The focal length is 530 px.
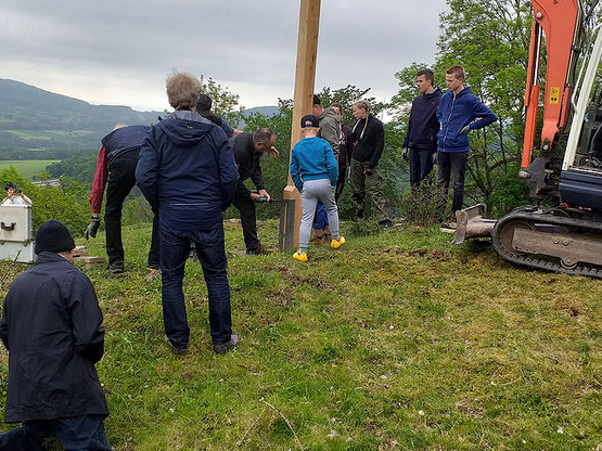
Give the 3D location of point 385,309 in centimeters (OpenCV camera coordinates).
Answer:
(90, 89, 560)

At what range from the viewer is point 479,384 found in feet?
13.6

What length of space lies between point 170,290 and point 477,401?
2.72 m

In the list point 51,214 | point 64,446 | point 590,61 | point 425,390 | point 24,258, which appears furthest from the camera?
point 51,214

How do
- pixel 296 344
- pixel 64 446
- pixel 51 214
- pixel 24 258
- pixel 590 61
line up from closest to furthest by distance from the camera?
pixel 64 446, pixel 296 344, pixel 590 61, pixel 24 258, pixel 51 214

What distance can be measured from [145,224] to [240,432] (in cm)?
1475

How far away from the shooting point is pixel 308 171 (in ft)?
23.7

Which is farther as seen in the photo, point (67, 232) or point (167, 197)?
point (167, 197)

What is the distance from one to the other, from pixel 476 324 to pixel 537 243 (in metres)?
1.91

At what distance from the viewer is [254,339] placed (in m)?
5.10

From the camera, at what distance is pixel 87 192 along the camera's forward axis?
50.5 metres

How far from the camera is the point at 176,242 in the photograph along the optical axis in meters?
4.72

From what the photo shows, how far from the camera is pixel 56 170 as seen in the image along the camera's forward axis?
64.0 meters

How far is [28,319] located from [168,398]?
4.27 feet

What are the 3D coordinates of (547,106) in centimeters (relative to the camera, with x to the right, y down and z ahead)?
(316, -152, 675)

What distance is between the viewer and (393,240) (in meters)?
8.43

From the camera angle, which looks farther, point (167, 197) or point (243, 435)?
point (167, 197)

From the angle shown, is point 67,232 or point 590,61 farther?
point 590,61

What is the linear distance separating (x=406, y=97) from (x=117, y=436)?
1740cm

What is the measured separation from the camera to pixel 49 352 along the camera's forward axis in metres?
3.37

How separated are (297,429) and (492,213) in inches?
524

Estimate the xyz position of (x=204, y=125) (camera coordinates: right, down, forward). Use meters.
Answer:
(-0.84, -0.88, 4.71)

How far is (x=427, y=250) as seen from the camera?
7.41 metres
